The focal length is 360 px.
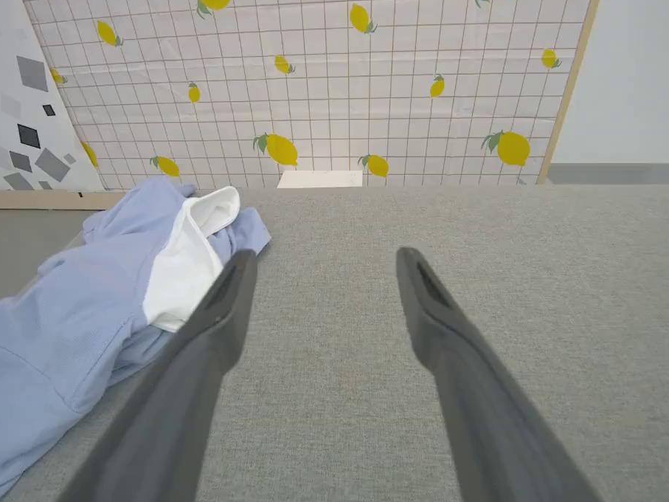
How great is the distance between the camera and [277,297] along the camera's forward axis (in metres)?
0.296

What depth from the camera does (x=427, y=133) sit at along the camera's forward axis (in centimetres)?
90.3

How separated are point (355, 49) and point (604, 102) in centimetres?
74.4

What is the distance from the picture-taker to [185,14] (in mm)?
753

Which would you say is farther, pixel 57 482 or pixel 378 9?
pixel 378 9

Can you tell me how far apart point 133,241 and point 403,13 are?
0.740 metres

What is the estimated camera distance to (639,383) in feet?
0.756

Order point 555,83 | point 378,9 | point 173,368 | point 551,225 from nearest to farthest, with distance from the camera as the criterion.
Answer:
point 173,368, point 551,225, point 378,9, point 555,83

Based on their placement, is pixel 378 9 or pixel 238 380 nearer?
pixel 238 380

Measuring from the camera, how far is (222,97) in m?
0.869

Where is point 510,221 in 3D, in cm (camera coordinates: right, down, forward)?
(17.9, -3.1, 37.5)

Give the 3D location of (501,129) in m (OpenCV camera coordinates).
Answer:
(0.408, -0.298, 0.887)

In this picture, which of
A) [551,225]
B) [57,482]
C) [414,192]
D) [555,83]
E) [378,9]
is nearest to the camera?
[57,482]

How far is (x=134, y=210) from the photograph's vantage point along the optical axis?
0.352 meters

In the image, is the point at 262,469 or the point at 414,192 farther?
the point at 414,192

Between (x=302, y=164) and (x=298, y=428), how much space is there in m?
0.835

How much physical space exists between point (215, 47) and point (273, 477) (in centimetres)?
88.0

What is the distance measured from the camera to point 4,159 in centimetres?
101.4

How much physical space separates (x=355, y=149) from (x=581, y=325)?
756 mm

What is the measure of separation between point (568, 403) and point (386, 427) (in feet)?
0.362

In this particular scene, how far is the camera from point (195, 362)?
0.071 meters

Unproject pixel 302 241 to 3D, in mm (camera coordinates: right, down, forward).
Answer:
(-32, -11, 357)

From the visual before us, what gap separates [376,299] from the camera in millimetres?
290
